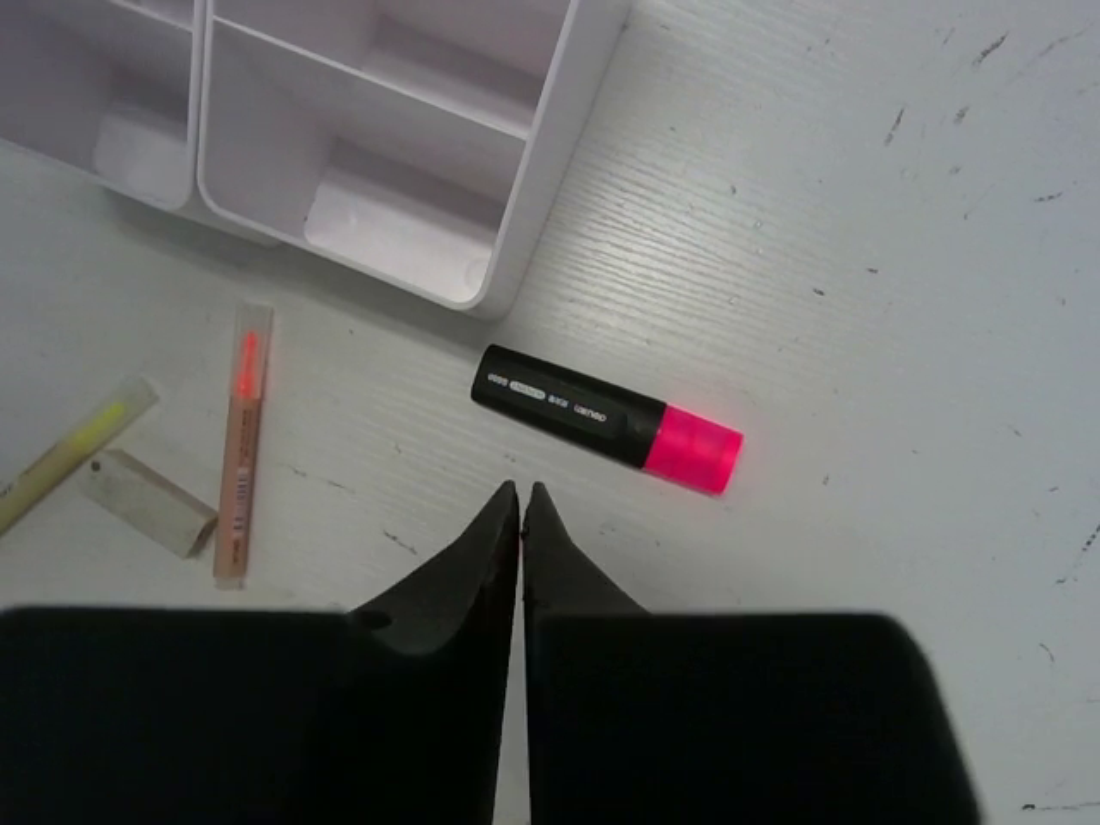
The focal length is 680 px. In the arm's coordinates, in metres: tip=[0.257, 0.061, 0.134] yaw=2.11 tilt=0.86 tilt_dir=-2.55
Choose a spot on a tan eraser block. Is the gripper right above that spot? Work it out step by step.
Tan eraser block: at (131, 490)
Where the gripper would land: (555, 453)
Offset right in the image ≈ -0.176 m
Offset up in the image ≈ -0.017 m
Image right, in the arm's axes = (cos(yaw), sin(yaw)) = (cos(2.11), sin(2.11)) = (-0.513, 0.858)
Image up, in the arm's axes = (-sin(yaw), cos(yaw)) = (-0.858, -0.513)
Move = offset right · image right + offset up · image up = -0.176 · (-0.513, 0.858) + (-0.017) · (-0.858, -0.513) = (0.105, -0.142) m
Goal = tip + move = (0.257, 0.061) + (0.105, -0.142) = (0.362, -0.081) m
Length of the move = √(0.105² + (-0.142)²) = 0.177 m
Lined up (within 0.02 m)? 0.177 ≥ 0.02, so no
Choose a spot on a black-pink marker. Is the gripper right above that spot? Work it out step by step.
Black-pink marker: at (631, 428)
Where the gripper would land: (555, 453)
Offset right in the image ≈ 0.029 m
Offset up in the image ≈ 0.010 m
Image right, in the arm's axes = (cos(yaw), sin(yaw)) = (cos(2.11), sin(2.11)) = (-0.513, 0.858)
Image up, in the arm's axes = (-sin(yaw), cos(yaw)) = (-0.858, -0.513)
Move = offset right · image right + offset up · image up = 0.029 · (-0.513, 0.858) + 0.010 · (-0.858, -0.513) = (-0.023, 0.020) m
Goal = tip + move = (0.257, 0.061) + (-0.023, 0.020) = (0.234, 0.081) m
Length of the move = √((-0.023)² + 0.020²) = 0.030 m
Lined up (within 0.02 m)? 0.030 ≥ 0.02, so no
